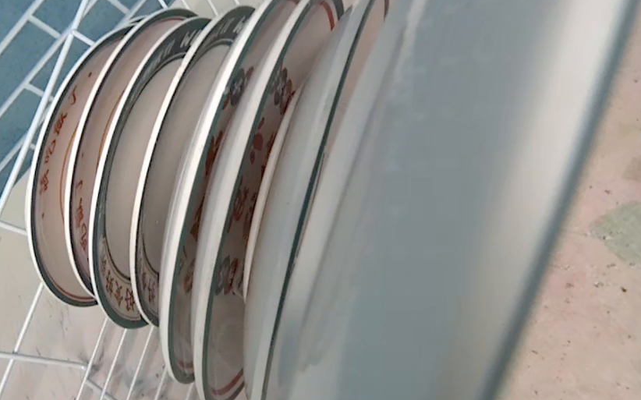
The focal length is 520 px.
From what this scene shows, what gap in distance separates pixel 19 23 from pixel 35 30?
1.6 centimetres

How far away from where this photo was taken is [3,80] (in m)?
0.50

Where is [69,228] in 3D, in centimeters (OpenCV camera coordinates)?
(-12.9, 1.3, 25.8)

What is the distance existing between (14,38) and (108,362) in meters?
0.31

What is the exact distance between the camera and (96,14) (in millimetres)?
511

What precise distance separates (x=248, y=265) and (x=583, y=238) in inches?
7.40

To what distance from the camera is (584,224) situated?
29.5cm

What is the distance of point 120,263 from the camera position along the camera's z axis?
25.2cm

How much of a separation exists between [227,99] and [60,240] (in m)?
0.14

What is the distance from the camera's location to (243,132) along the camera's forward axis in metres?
0.19

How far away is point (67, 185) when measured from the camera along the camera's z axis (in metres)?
0.25

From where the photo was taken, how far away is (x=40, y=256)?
278mm

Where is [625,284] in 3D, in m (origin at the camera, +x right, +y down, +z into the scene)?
(0.148, 0.038, 0.281)

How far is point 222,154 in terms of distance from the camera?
198 mm

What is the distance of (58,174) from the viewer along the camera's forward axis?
0.835 ft

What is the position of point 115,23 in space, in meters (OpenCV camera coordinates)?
(-0.222, -0.175, 0.527)

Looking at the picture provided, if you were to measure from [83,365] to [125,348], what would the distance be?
0.142 feet
